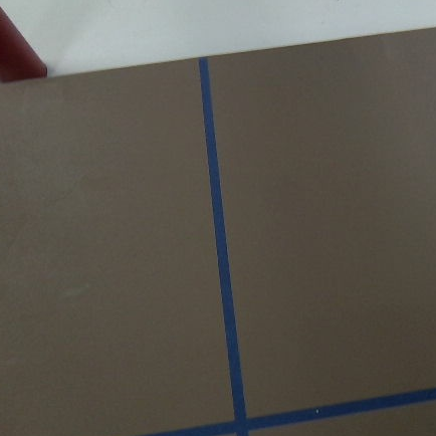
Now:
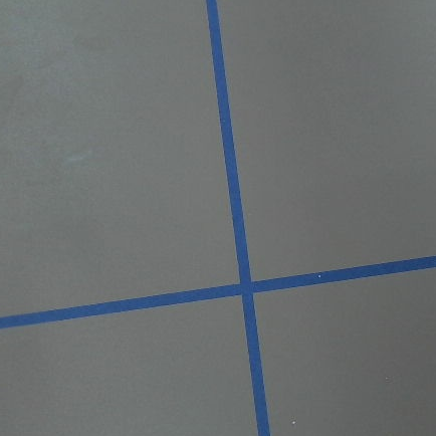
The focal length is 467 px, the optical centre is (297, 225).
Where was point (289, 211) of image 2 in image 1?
[285, 343]
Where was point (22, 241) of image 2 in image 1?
[10, 379]
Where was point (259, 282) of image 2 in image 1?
[254, 419]
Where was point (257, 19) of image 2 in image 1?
[253, 161]
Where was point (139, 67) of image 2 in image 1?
[141, 205]
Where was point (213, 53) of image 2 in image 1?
[212, 192]
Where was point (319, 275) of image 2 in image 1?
[317, 412]
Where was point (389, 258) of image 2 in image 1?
[387, 392]
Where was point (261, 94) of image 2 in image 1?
[257, 229]
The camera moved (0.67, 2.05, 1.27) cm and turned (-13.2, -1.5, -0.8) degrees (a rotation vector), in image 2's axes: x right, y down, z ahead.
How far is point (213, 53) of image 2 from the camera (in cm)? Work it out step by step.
Match in image 1: (212, 192)
Lens distortion: small
Without the rotation = (212, 192) rotated by (13.2, 1.5, 0.8) degrees = (222, 79)
Parallax in y = 79 - 53 = 26 px
Pixels from centre = 79 - 225 = -146 px
Depth = (focal length * move down - pixels from centre * move ahead) / parallax = (467 * 2.05 - (-146) * 1.27) / 26 = (957.35 - (-185.42)) / 26 = 1142.77 / 26 = 44.0 cm
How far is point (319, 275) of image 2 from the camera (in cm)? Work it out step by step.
Match in image 1: (317, 412)
Lens distortion: small
Without the rotation = (317, 412) rotated by (13.2, 1.5, 0.8) degrees = (326, 296)
Parallax in y = 296 - 275 = 21 px
Pixels from centre = 296 - 225 = 71 px
Depth = (focal length * move down - pixels from centre * move ahead) / parallax = (467 * 2.05 - 71 * 1.27) / 21 = (957.35 - 90.17) / 21 = 867.18 / 21 = 41.3 cm
